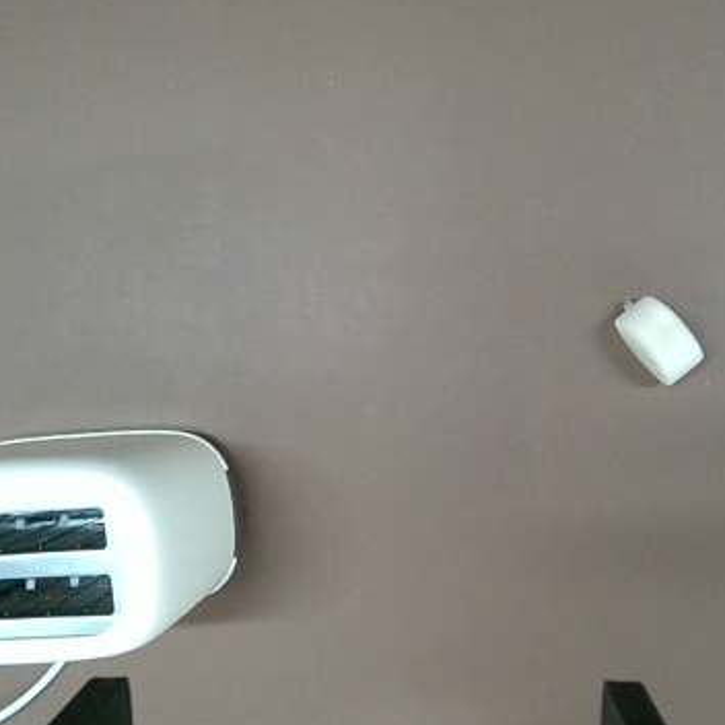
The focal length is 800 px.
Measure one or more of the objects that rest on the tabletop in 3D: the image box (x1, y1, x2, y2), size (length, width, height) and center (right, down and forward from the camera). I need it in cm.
small white plastic object: [614, 297, 704, 385]; [6.3, 3.8, 4.0]; [21.3, -1.7, 57.3] cm

